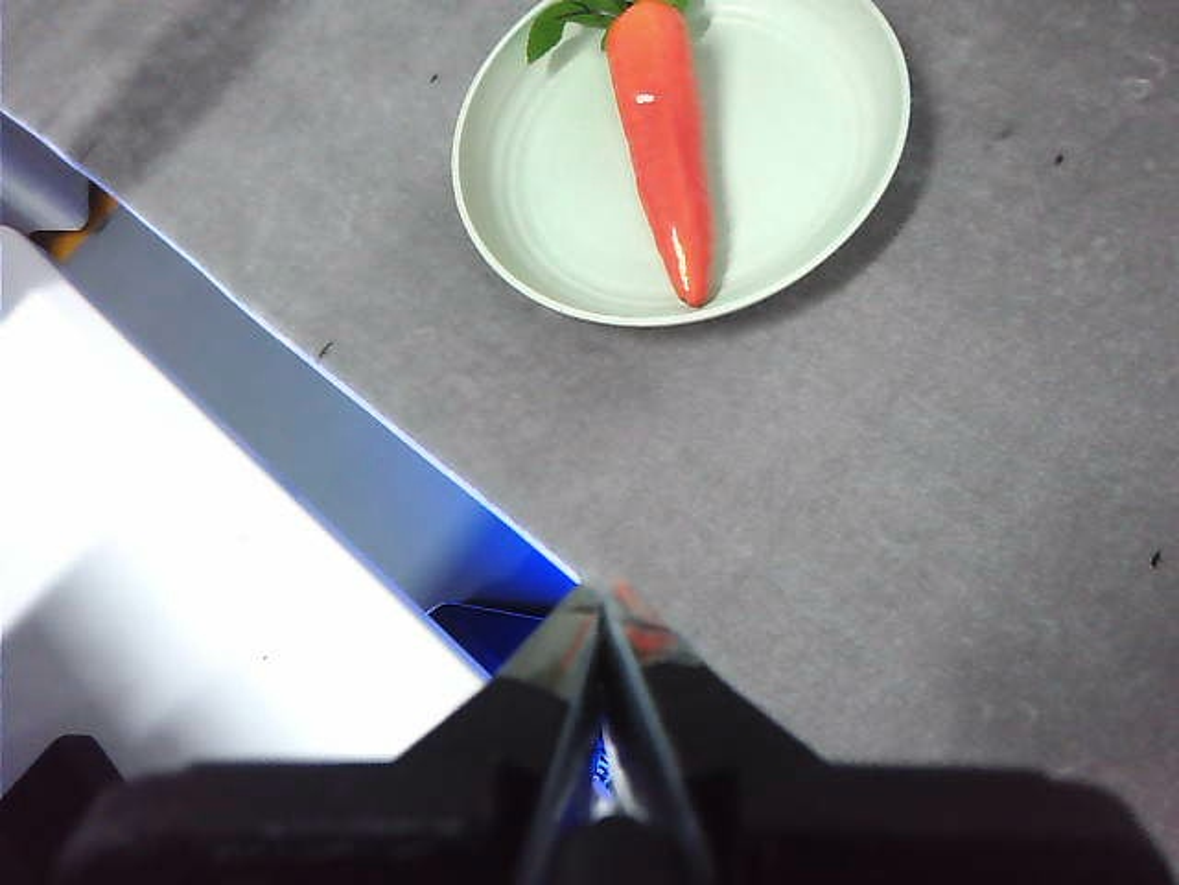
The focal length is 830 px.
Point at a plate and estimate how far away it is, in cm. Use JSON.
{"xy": [804, 78], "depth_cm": 37.7}
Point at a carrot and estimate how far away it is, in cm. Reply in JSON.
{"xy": [649, 45], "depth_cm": 35.7}
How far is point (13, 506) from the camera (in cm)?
41.6
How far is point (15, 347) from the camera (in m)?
0.457
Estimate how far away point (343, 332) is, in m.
0.393
